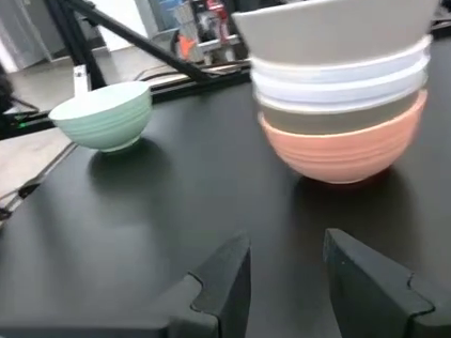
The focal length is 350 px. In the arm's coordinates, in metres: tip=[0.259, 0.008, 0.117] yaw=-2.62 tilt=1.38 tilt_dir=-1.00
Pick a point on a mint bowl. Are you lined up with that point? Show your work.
Mint bowl: at (105, 113)
Going straight down, the gripper lands: below the image
Error right in the image ≈ -0.231 m
Error up in the image ≈ 0.371 m
Image right, in the arm's axes = (cos(yaw), sin(yaw)) = (cos(-2.62), sin(-2.62)) = (-0.867, -0.498)
Image up, in the arm's axes = (-sin(yaw), cos(yaw)) = (0.498, -0.867)
Move = error right · image right + error up · image up = -0.231 · (-0.867, -0.498) + 0.371 · (0.498, -0.867) = (0.385, -0.207) m
Goal = tip + move = (0.259, 0.008) + (0.385, -0.207) = (0.644, -0.199) m
Length of the move = √(0.385² + (-0.207)²) = 0.437 m
Lined up (within 0.02 m)? 0.437 ≥ 0.02, so no
